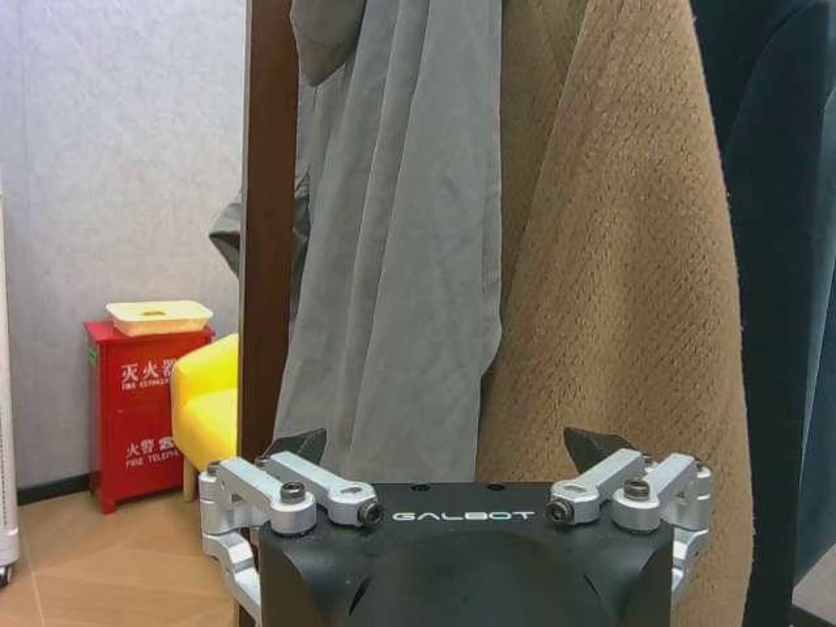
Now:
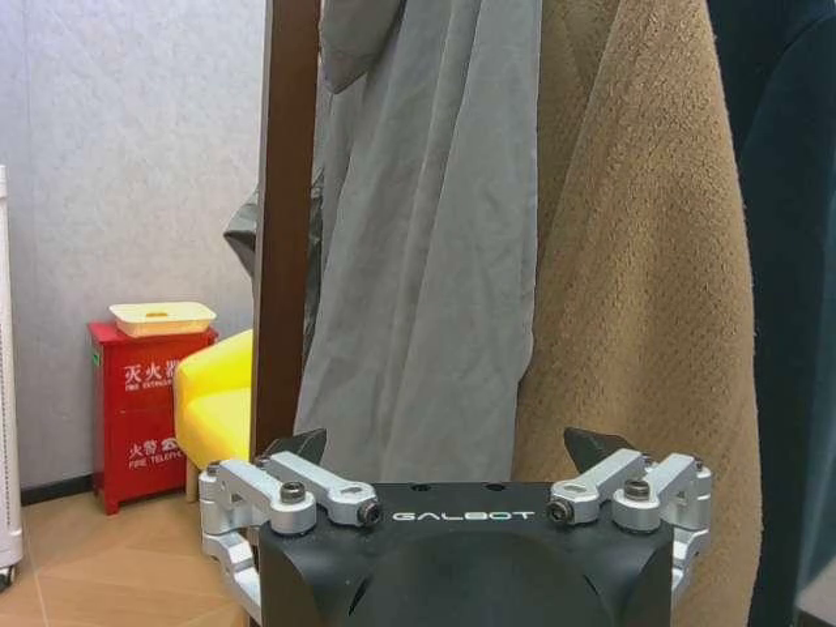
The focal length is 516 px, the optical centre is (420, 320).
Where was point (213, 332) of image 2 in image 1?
[210, 331]
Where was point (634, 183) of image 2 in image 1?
[610, 171]
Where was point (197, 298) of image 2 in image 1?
[194, 297]
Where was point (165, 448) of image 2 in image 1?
[162, 447]
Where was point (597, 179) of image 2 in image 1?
[573, 167]
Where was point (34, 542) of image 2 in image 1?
[31, 542]
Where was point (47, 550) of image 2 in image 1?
[44, 550]
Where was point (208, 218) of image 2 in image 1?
[205, 218]
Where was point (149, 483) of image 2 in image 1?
[147, 483]
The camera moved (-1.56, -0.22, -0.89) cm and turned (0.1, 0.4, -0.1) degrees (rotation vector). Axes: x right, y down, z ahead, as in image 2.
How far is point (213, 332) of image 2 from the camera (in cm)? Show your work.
In image 1: (210, 331)
Lens distortion: small
Without the rotation = (210, 331) rotated by (-0.1, -0.4, 0.1) degrees = (206, 332)
Shift in x = 206 - 213 = -7 px, too small to triangulate
Depth ≈ 147.7 cm
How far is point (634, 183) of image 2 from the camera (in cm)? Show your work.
In image 1: (610, 171)
Lens distortion: small
Without the rotation = (610, 171) rotated by (-0.1, -0.4, 0.1) degrees = (606, 173)
Shift in x = 606 - 634 = -28 px
Pixels from centre = 606 - 420 = 186 px
Depth = (focal length * move right - pixels from centre * move ahead) / shift = (516 * (-1.56) - 186 * (-0.89)) / (-28) = (-804.96 - (-165.54)) / (-28) = -639.42 / (-28) = 22.8 cm
